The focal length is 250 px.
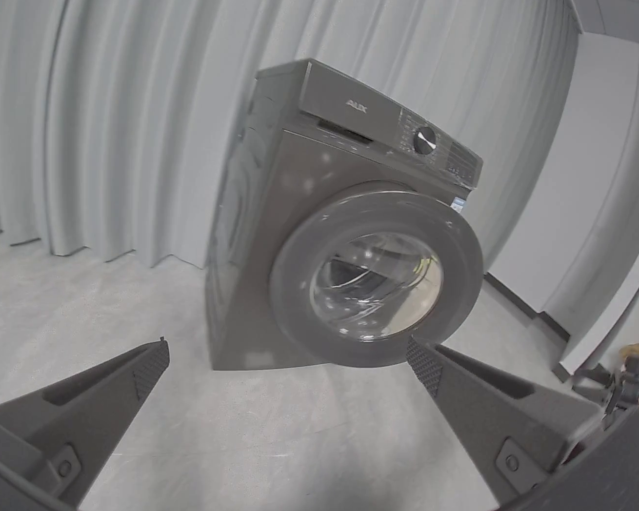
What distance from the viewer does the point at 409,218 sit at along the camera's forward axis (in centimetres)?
48.4

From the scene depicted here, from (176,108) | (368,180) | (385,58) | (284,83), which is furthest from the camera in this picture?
(385,58)

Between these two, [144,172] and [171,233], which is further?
[171,233]

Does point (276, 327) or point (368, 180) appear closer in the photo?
point (368, 180)

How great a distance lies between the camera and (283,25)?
0.63 m

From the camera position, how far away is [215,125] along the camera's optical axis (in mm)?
747

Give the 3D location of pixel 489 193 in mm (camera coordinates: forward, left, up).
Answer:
(1717, -1294, 423)

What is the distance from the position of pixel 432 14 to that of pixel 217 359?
160.2cm

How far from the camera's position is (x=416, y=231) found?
506mm

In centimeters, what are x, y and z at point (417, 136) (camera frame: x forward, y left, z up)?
(48.3, -21.2, 24.1)

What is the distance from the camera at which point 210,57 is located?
622 mm

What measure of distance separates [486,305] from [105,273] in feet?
8.45

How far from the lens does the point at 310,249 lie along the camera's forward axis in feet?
1.67

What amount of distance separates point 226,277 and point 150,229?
479 mm

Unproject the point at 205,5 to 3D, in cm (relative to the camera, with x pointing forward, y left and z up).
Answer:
(48.6, 32.5, 75.4)

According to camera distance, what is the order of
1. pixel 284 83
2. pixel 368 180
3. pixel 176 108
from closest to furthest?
1. pixel 284 83
2. pixel 368 180
3. pixel 176 108

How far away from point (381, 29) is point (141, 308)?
1.42m

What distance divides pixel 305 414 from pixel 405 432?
369 millimetres

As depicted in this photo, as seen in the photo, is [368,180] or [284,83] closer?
[284,83]

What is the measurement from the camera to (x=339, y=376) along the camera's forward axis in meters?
0.92

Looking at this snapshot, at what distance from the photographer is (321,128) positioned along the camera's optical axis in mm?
405

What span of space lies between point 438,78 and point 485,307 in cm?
177.5

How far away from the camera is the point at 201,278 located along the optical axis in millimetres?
1029
